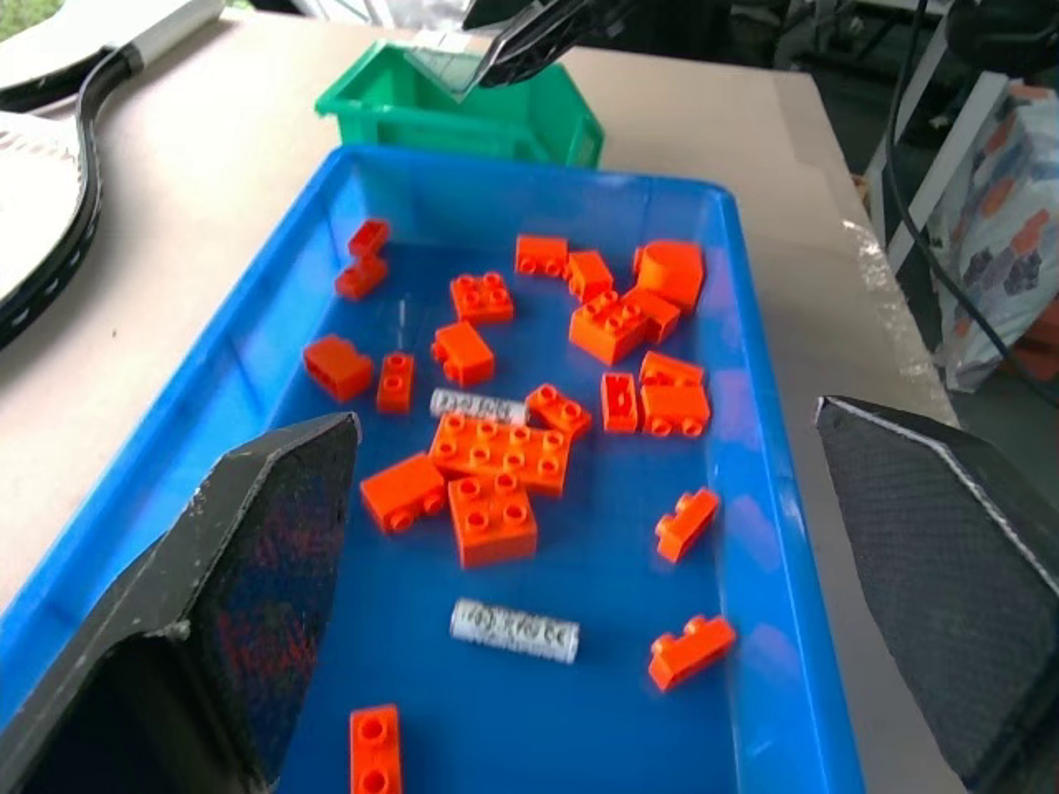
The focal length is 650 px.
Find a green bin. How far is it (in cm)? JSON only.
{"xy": [493, 131], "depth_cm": 34.8}
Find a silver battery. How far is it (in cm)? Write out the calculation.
Position in the image: (447, 401)
Opposite edges: (430, 401), (524, 411)
Size in the image = √((524 − 430)² + (411 − 401)²) = 95 px
Actual size ≈ 4.2 cm
Distance from the camera = focal length × actual size / size in the image = 650 × 4.2 / 95 = 28.7 cm
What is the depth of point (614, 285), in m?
0.36
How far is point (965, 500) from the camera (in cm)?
6.6
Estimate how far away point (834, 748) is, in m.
0.17
